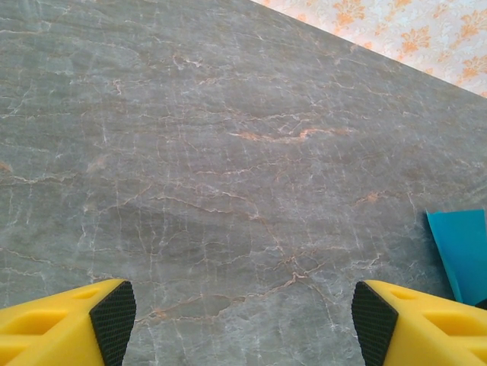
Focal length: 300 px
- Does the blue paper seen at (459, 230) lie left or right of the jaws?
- right
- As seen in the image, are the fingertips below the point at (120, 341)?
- no
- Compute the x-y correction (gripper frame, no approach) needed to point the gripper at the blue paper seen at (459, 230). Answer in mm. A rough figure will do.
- right 245 millimetres; down 123 millimetres
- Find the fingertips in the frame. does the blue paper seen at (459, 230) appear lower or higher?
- higher
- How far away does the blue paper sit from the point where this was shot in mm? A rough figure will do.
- 337 millimetres
